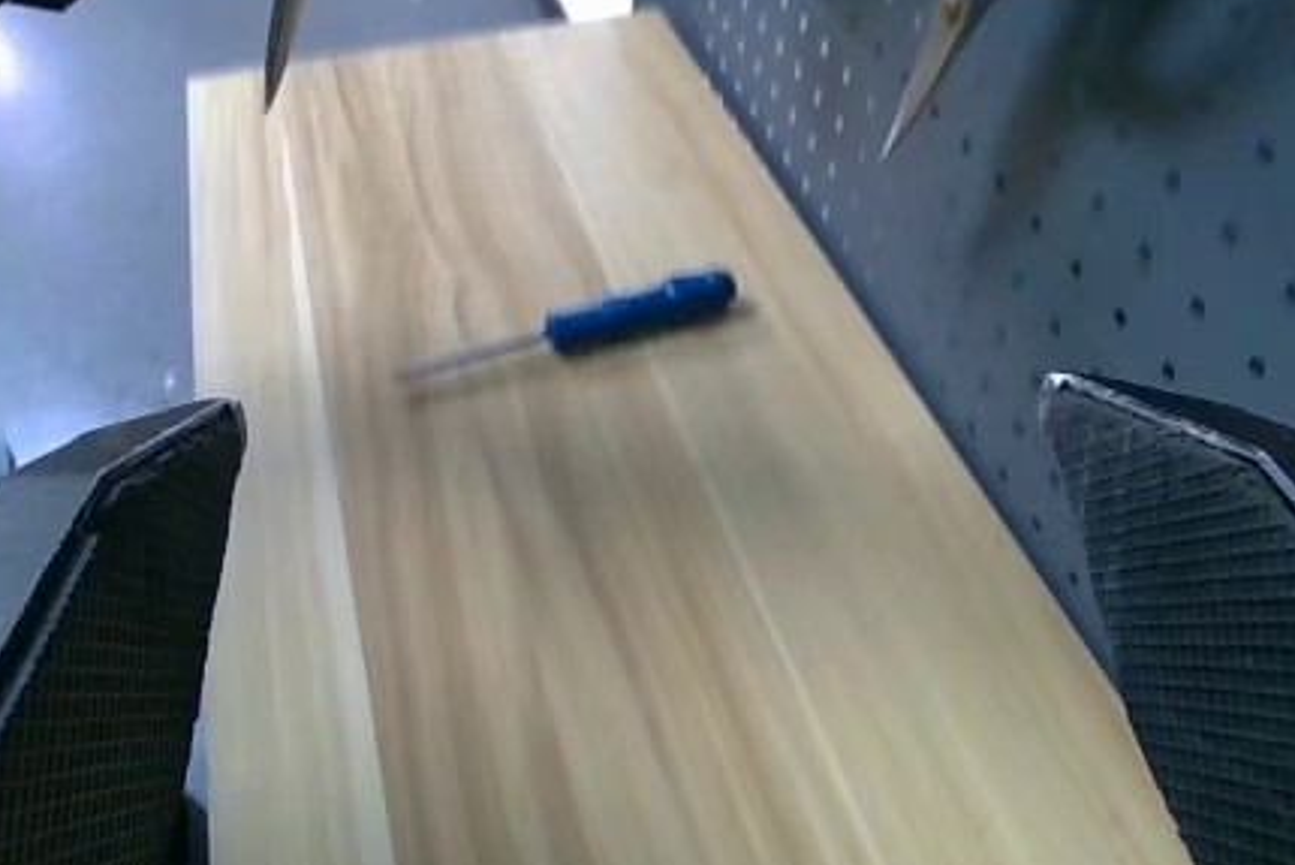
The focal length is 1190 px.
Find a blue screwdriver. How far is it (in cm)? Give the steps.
Pixel: (691, 296)
Edges: (400, 373), (736, 286)
Size in the image = sqrt((736 - 400)^2 + (373 - 286)^2) = 347 px
Real size: about 15.2 cm
Distance = focal length * real size / size in the image = 1190 * 15.2 / 347 = 52.1 cm
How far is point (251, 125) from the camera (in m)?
0.688
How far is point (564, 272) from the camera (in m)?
0.556
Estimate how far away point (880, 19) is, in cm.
48.1
